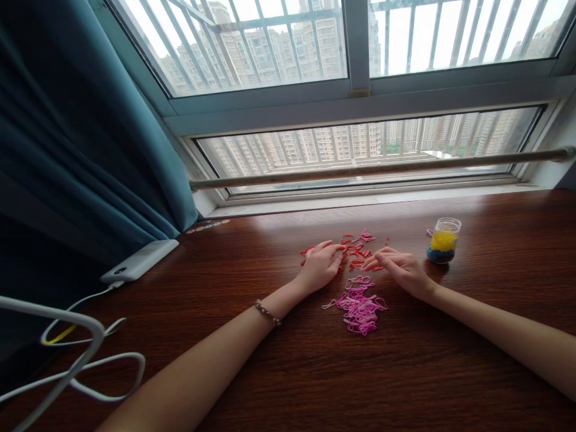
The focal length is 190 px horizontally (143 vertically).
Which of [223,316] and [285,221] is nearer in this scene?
[223,316]

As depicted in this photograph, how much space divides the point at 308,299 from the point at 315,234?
22.3cm

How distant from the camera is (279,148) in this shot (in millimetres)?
1677

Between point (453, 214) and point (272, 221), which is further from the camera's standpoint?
point (272, 221)

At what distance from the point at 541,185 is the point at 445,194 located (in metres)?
0.32

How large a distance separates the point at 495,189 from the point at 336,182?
0.57 meters

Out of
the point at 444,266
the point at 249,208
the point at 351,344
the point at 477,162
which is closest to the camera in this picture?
the point at 351,344

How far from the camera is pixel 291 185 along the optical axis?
2.530ft

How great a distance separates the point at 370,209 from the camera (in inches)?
22.02

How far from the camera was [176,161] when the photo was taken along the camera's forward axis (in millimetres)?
586

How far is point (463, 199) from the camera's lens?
1.569 ft

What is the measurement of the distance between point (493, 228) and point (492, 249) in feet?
0.37

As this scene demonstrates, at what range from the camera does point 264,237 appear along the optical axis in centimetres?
56.5

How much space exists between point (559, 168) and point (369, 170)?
1.928 ft

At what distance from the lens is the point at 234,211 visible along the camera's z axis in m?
0.77

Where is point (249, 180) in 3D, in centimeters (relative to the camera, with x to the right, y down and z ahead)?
(-11.0, -14.4, 62.7)

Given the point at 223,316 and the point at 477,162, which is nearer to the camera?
the point at 223,316

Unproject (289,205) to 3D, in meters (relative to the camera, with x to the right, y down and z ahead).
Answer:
(0.011, -0.051, 0.711)

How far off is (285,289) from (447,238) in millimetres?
289

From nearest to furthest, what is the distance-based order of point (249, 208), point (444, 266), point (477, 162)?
1. point (444, 266)
2. point (477, 162)
3. point (249, 208)

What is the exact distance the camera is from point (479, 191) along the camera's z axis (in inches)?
19.65

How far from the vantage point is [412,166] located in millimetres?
482

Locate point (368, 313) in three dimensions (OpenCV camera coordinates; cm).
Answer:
(11.9, 19.5, 26.2)
